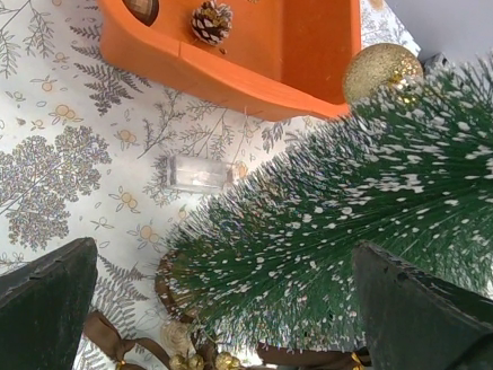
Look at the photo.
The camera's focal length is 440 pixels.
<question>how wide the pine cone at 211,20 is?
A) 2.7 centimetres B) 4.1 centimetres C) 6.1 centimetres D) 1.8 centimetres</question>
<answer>B) 4.1 centimetres</answer>
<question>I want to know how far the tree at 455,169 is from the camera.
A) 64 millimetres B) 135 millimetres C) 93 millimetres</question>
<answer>B) 135 millimetres</answer>
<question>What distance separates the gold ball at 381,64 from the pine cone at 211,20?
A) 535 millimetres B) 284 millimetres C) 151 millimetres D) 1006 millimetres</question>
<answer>B) 284 millimetres</answer>
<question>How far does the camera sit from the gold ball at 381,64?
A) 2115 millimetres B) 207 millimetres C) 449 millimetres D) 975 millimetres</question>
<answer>B) 207 millimetres</answer>
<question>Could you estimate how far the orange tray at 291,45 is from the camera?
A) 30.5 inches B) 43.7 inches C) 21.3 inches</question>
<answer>C) 21.3 inches</answer>
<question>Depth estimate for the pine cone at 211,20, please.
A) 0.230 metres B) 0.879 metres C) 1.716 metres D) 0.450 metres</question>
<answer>D) 0.450 metres</answer>
